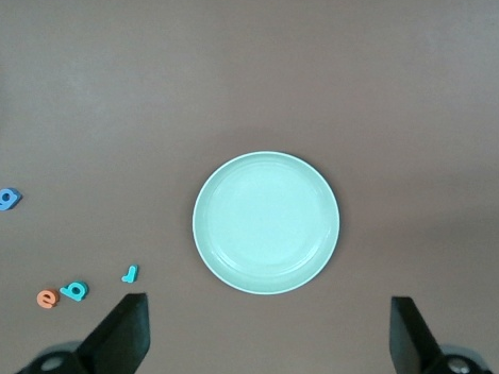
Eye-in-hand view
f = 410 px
The camera's distance to the blue plate located at x=266, y=209 comes out to 576 mm.
Taken left-right from the claw, the blue plate located at x=266, y=209 is located 33 mm to the left.
